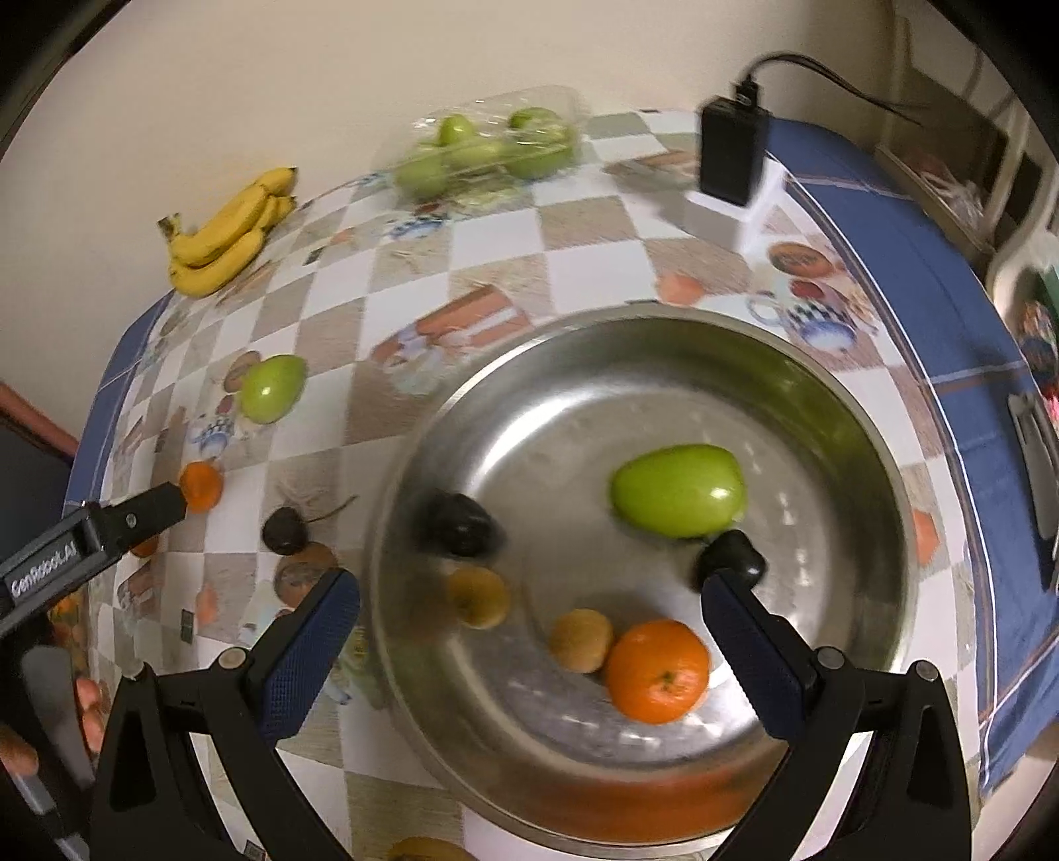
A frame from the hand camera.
Verify: width of the green apple > 2 centimeters? True or false? Answer: true
Estimate the camera's range to the steel bowl. Answer: about 15.4 centimeters
How long would a straight line from the green apple near (679,491) to the steel bowl near (817,475) be? Answer: about 8.0 centimeters
